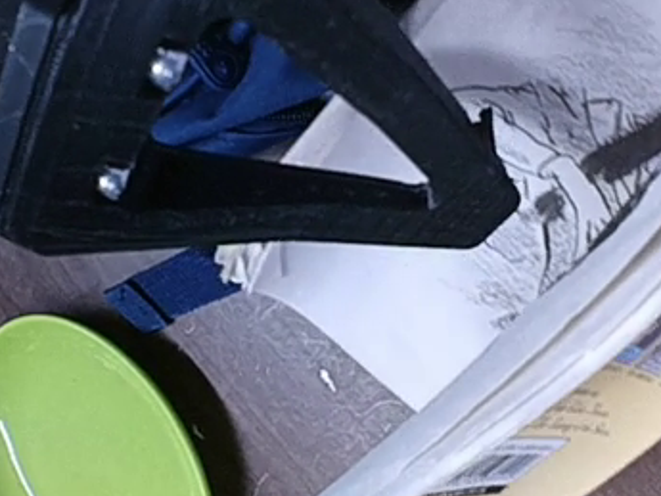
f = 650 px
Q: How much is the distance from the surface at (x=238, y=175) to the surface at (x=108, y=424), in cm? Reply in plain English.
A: Going straight from the surface at (x=238, y=175) to the surface at (x=108, y=424) covers 19.4 cm.
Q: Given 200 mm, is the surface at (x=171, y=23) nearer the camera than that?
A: Yes
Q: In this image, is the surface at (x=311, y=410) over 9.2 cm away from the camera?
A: Yes
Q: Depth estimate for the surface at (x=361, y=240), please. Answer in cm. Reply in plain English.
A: The surface at (x=361, y=240) sits 11.2 cm from the camera.
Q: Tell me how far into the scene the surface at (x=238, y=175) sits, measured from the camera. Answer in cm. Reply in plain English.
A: The camera sees the surface at (x=238, y=175) at a depth of 10.4 cm.
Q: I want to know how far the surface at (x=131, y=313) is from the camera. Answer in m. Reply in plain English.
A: Looking through the camera, the surface at (x=131, y=313) is about 0.245 m away.
